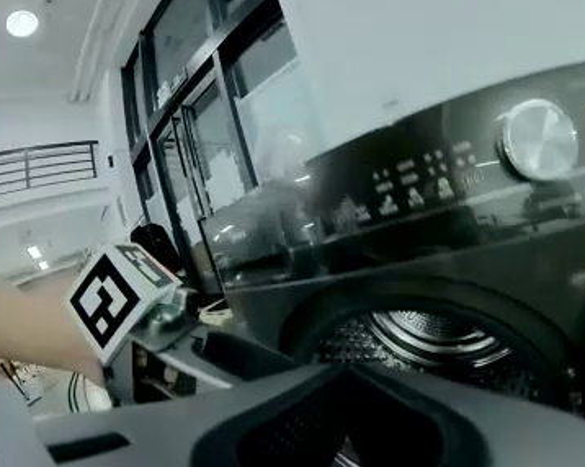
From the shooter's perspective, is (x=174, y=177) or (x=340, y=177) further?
(x=174, y=177)

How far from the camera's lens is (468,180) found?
0.573ft

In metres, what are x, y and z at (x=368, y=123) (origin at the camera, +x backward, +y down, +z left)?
(-1.045, -0.516, -0.335)

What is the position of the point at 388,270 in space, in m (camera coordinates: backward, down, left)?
(-0.237, 0.038, -0.097)

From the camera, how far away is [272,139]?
6.063ft

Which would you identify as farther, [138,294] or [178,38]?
[178,38]

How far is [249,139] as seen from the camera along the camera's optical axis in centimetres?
201.6

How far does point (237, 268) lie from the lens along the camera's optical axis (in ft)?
1.35

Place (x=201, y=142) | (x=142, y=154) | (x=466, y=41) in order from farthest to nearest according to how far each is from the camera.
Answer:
(x=142, y=154), (x=201, y=142), (x=466, y=41)

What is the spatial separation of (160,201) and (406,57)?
3343 millimetres

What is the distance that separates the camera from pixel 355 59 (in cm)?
100.2

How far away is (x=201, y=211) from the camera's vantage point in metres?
2.61

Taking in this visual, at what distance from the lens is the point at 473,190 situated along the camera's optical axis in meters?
0.17

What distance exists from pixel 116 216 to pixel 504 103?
190.39 inches

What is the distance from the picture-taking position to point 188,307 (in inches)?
8.87

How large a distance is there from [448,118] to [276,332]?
0.37 meters

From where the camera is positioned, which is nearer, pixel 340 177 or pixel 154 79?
pixel 340 177

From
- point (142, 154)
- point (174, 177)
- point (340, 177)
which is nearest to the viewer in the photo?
point (340, 177)

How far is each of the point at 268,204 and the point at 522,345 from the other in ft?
1.13

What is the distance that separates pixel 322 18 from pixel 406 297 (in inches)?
56.77

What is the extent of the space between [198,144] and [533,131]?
2748 mm

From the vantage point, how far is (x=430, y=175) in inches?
7.66

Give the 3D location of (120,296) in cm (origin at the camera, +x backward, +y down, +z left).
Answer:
(-16.2, 4.3, 12.4)
